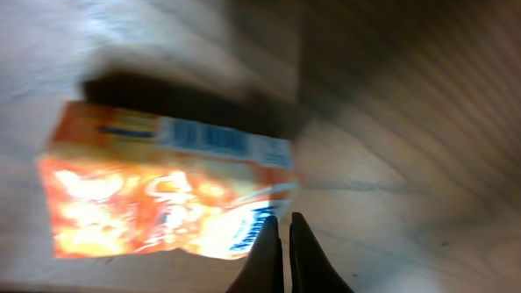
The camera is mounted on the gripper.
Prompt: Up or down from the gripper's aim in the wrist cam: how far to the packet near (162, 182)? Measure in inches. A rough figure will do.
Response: Up: 1 in

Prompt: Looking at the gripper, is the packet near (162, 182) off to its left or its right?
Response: Left

